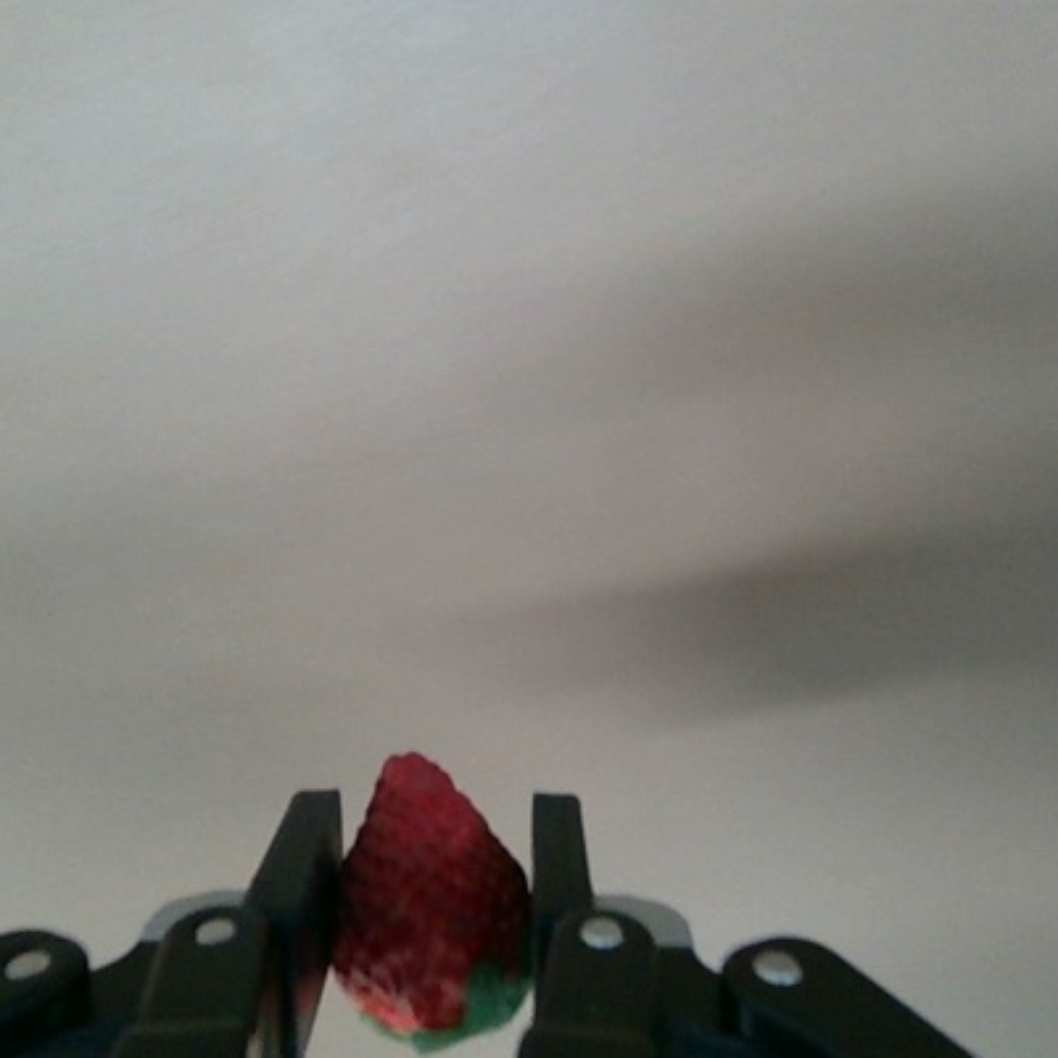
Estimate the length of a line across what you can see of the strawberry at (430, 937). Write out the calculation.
True size ~ 3.8 cm
Edges: (426, 1049), (438, 769)
Size in the image = sqrt((438 - 426)**2 + (1049 - 769)**2) = 280 px
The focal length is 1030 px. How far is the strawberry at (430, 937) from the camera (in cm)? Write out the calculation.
Depth = focal length * true size / size in the image = 1030 * 3.8 / 280 = 14.0 cm
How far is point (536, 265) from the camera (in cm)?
24.1
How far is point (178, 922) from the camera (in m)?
0.119
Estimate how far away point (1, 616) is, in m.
0.302
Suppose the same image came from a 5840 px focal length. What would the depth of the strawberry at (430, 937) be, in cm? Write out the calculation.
Depth = focal length * true size / size in the image = 5840 * 3.8 / 280 = 79.3 cm
